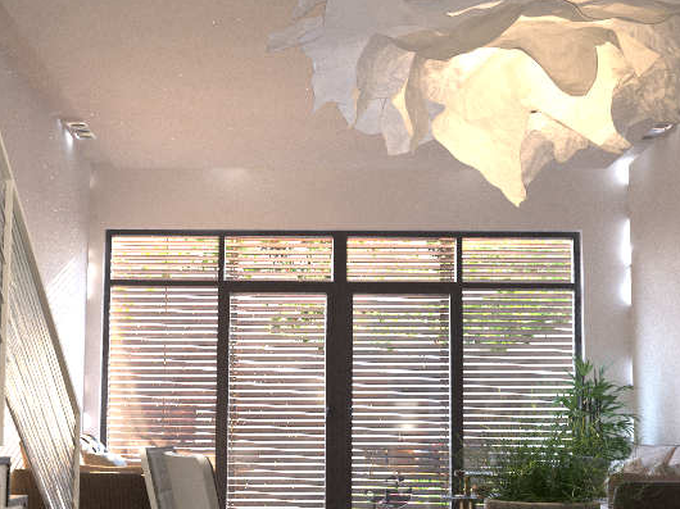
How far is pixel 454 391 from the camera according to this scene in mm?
10814

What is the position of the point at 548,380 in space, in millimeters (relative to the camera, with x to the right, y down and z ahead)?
(1969, 1199, 10940)

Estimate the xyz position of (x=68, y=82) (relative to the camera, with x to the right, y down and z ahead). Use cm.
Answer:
(-193, -122, 803)

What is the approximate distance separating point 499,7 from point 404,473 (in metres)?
8.90

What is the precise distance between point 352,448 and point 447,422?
0.94m

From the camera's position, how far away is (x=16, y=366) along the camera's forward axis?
429 cm

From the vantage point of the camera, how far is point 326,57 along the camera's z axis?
2.50 metres

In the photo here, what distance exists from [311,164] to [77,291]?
8.01ft

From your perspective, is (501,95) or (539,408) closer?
(501,95)

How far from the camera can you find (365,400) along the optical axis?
35.6 ft

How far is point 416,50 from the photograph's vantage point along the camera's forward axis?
216cm

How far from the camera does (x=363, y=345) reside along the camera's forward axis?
10.9 metres

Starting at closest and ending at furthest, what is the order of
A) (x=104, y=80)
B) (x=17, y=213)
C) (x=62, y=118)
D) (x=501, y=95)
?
(x=501, y=95) → (x=17, y=213) → (x=104, y=80) → (x=62, y=118)

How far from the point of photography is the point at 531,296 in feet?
36.3

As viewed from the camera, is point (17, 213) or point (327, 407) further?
point (327, 407)

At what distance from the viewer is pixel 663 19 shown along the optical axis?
2.28 m

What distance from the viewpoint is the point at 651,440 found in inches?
401

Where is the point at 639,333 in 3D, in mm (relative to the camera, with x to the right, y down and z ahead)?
(2721, 734, 10616)

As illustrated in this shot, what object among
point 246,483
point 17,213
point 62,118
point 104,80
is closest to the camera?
point 17,213

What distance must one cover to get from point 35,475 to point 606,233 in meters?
7.47

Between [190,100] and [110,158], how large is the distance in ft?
6.58

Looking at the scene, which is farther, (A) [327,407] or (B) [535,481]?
(A) [327,407]

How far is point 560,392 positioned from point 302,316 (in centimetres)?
255
